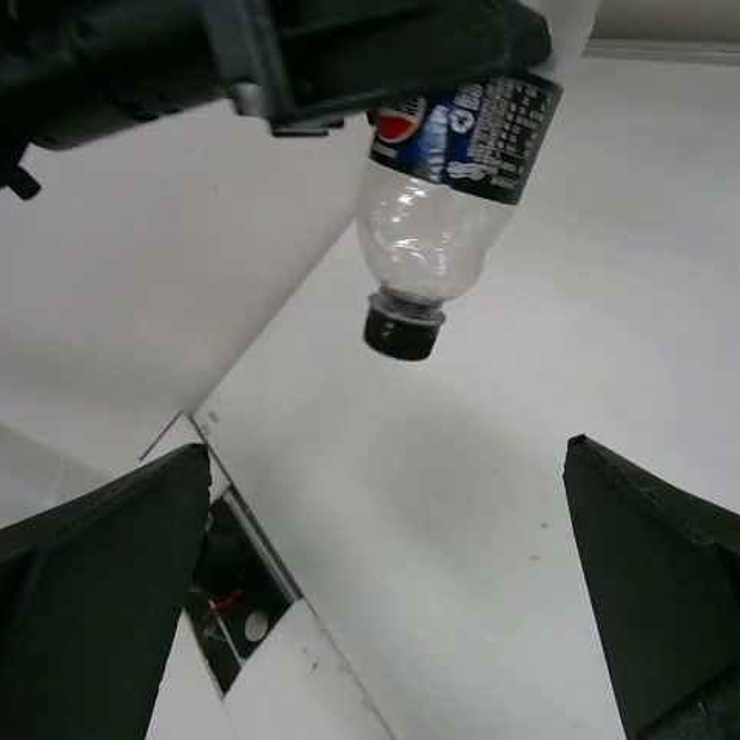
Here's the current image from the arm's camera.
Prompt: How far do I shift left or right to line up with the bottle located at <455, 153> in centimeters? Just the number. Positive means right.
Response: 2.0

Prompt: Report the depth value at the bottle located at <455, 153>. I need it in centimeters. Just the number.
Response: 18.7

